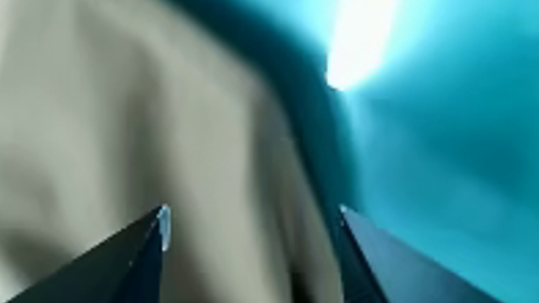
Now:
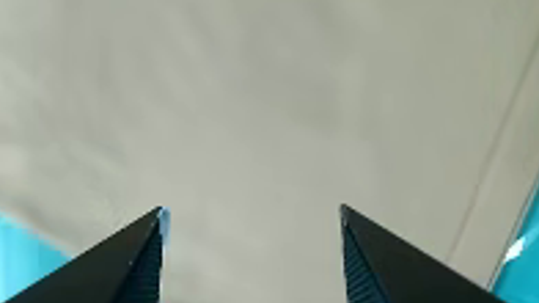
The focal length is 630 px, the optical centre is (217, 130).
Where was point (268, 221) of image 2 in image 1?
out of view
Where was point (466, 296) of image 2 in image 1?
on the gripper
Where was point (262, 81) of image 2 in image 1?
hidden
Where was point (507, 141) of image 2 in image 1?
out of view
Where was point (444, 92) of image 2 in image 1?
out of view
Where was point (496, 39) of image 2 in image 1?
out of view
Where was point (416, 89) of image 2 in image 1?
out of view
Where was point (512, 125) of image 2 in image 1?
out of view
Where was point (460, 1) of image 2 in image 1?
out of view
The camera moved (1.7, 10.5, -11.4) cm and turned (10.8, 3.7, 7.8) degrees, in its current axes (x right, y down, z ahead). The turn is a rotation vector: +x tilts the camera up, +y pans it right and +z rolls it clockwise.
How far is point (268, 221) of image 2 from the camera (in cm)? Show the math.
Same point in image 1: out of view, so can't triangulate
Depth by eye ≈ 33.6 cm
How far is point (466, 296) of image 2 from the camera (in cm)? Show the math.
Same point in image 1: it moves with the camera, so can't triangulate
Depth by eye ≈ 11.2 cm
